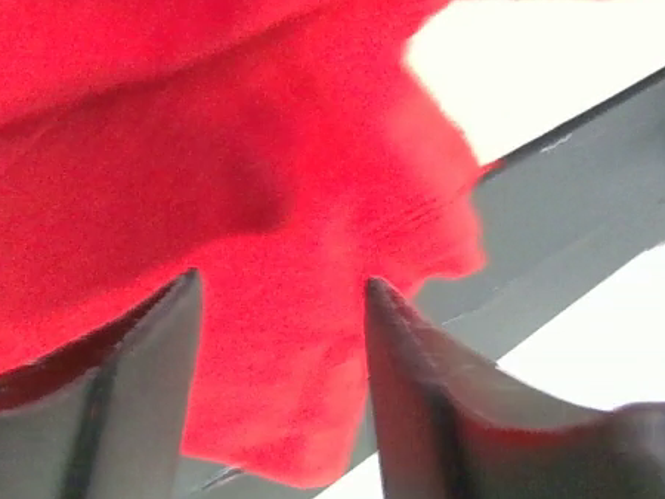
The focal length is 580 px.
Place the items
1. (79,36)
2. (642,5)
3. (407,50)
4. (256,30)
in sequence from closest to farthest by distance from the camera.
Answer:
(79,36) → (256,30) → (407,50) → (642,5)

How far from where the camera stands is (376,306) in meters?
0.127

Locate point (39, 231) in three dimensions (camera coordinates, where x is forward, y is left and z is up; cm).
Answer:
(15.3, 8.0, 0.5)

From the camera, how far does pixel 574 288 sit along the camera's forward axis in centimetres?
34.4

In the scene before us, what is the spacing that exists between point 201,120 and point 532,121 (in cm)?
15.9

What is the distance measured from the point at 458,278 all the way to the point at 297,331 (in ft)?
0.303

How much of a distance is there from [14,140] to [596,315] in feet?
1.144

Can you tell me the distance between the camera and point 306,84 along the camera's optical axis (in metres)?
0.177

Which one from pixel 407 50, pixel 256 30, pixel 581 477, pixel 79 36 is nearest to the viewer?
pixel 581 477

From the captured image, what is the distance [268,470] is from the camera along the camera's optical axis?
0.799 ft

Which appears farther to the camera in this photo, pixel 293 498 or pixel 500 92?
pixel 293 498

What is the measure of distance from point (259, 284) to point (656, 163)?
259mm

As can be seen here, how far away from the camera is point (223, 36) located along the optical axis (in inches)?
6.19

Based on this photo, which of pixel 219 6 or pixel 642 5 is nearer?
pixel 219 6

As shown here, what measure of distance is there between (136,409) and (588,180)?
10.76 inches

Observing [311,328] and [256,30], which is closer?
[256,30]

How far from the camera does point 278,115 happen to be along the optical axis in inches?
6.93

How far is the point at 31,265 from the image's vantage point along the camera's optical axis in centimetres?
15.5

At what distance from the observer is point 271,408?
228mm

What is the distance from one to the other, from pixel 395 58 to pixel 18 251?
0.130m

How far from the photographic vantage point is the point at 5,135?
13.8 cm

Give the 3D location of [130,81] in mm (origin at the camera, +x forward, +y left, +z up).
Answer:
(150, 54, 45)

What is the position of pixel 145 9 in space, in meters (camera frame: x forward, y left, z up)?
(0.144, 0.048, 0.062)
